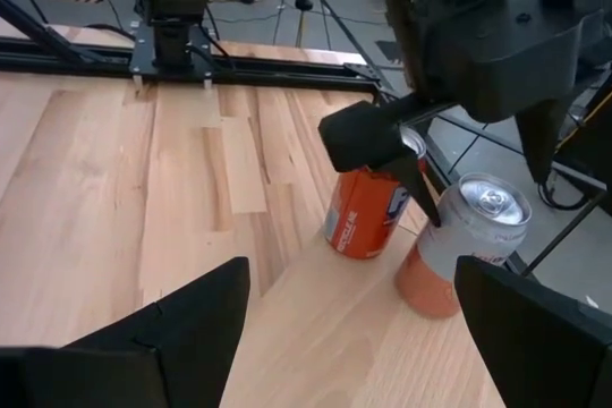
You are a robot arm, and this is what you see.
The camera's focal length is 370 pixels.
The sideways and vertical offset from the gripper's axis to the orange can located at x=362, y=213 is 2 centimeters right and 6 centimeters down.
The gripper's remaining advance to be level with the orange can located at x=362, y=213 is 20 centimeters.
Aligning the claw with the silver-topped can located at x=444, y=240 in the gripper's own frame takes 8 centimeters right and 7 centimeters down.
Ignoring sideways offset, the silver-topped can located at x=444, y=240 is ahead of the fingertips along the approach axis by 16 centimeters.
